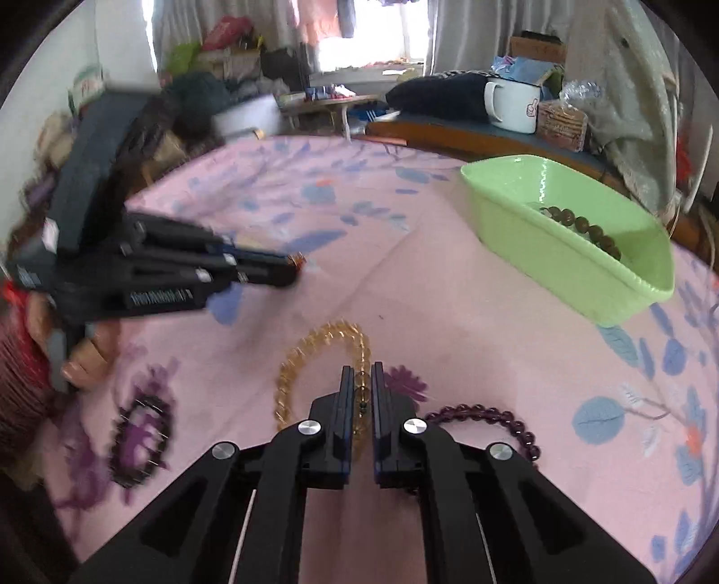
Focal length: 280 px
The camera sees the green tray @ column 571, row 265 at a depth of 126 millimeters.
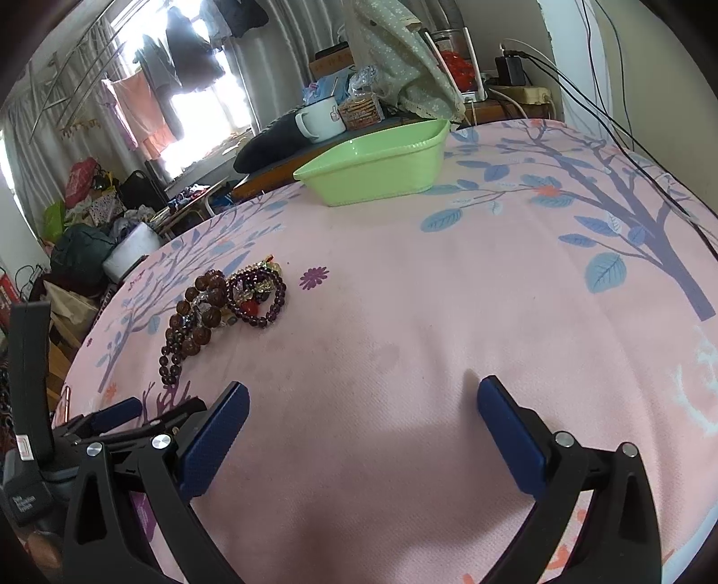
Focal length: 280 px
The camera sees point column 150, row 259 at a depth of 573 millimeters.
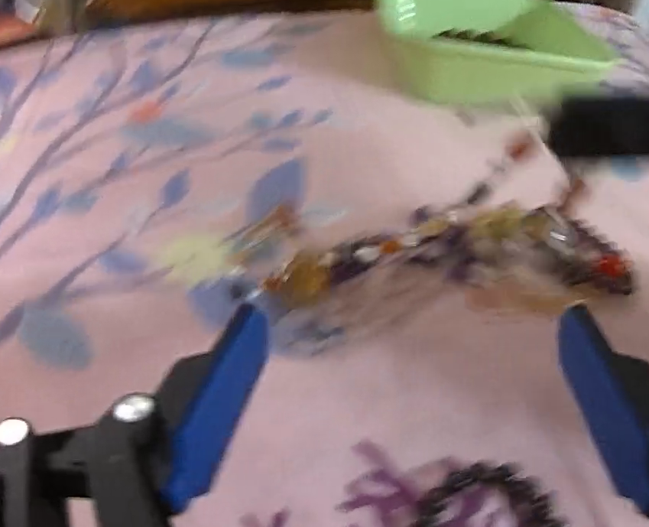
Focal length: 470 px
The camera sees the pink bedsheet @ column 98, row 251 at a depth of 214 millimeters.
